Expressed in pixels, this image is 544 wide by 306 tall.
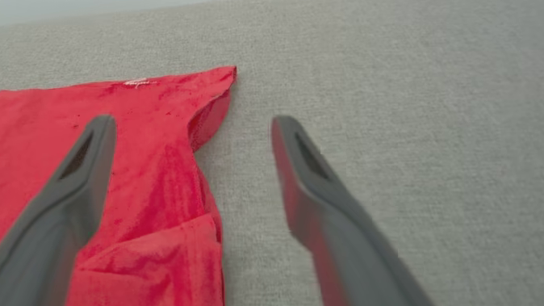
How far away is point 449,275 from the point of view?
0.212 m

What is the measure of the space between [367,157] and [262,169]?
64 mm

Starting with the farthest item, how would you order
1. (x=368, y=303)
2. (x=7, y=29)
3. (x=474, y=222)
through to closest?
(x=7, y=29)
(x=474, y=222)
(x=368, y=303)

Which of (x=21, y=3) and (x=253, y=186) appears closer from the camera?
(x=253, y=186)

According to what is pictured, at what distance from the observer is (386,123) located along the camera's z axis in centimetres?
27.6

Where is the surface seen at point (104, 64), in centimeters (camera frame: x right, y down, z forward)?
(-14.9, -7.9, 33.0)

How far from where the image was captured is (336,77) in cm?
30.8

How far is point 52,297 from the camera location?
64mm

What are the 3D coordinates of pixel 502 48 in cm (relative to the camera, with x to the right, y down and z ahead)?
(17.7, -8.2, 33.6)

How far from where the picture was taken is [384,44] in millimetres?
337

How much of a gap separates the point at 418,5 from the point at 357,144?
20.0 cm

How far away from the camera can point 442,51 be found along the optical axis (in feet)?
1.089

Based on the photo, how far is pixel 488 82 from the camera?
306 millimetres

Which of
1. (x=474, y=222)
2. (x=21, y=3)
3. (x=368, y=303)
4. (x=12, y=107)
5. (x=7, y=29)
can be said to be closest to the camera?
(x=368, y=303)

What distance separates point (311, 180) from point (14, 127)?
26.8cm

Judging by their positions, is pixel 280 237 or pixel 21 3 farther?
pixel 21 3

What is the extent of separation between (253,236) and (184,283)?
4.6cm

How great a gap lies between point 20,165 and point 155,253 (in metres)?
0.129

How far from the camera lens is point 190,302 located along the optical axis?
0.184 meters

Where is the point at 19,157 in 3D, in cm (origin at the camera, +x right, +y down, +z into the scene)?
(-17.4, 0.5, 24.9)

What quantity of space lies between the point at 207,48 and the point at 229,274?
207 mm

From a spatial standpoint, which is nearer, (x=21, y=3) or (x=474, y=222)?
(x=474, y=222)

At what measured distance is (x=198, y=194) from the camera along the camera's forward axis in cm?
21.5
